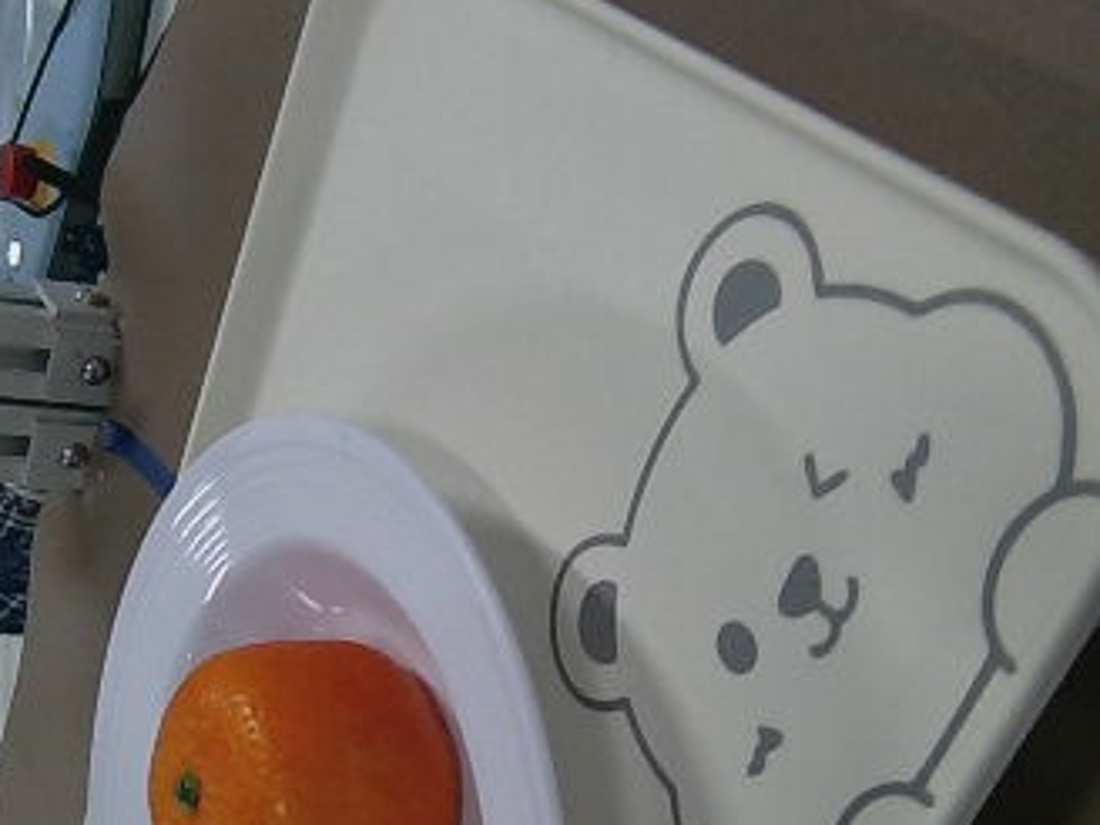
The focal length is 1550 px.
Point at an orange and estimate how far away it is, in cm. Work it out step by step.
Position in the image: (303, 759)
Edge pixels: (149, 793), (461, 793)
Size in the image = 461 - 149 = 312 px
Actual size ~ 7.1 cm
Distance = focal length * actual size / size in the image = 1550 * 7.1 / 312 = 35.3 cm
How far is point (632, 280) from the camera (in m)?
0.31
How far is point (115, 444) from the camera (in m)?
0.52
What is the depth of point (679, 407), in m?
0.30
